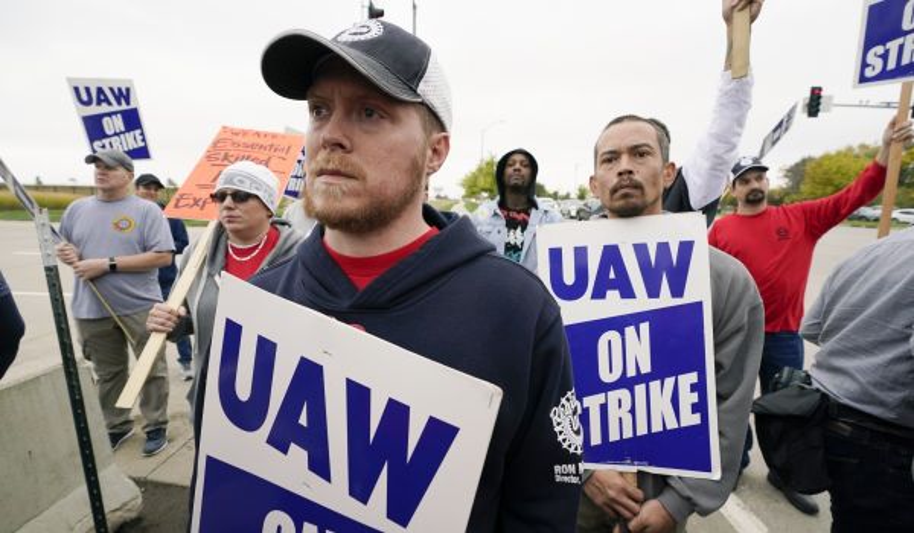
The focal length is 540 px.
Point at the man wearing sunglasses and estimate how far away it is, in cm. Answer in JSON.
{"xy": [127, 287], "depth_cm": 261.7}
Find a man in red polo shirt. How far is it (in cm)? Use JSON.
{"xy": [788, 253], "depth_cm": 241.8}
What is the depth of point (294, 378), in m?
0.926
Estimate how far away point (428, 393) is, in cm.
87.4
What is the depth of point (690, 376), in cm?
136.7
